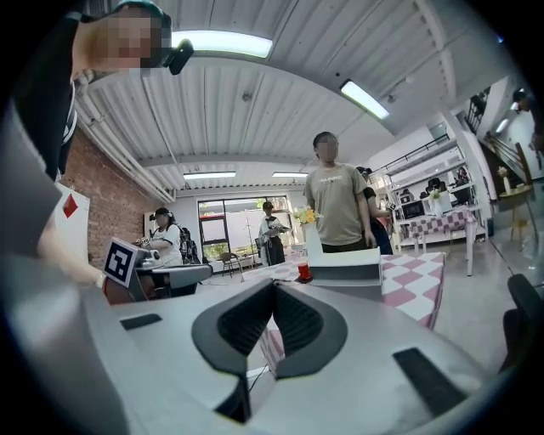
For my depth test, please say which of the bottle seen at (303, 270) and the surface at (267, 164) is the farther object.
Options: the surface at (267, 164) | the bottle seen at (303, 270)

the surface at (267, 164)

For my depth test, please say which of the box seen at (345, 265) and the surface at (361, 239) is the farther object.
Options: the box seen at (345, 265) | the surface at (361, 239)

the surface at (361, 239)

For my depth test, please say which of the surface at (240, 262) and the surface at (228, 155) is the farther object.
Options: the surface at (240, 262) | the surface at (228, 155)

the surface at (240, 262)

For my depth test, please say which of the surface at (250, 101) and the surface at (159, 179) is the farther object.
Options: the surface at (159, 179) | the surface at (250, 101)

the surface at (159, 179)

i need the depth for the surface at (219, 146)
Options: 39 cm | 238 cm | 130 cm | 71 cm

238 cm

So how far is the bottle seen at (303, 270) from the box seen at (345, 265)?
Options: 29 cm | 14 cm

14 cm

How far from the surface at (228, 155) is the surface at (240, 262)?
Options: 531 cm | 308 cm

308 cm

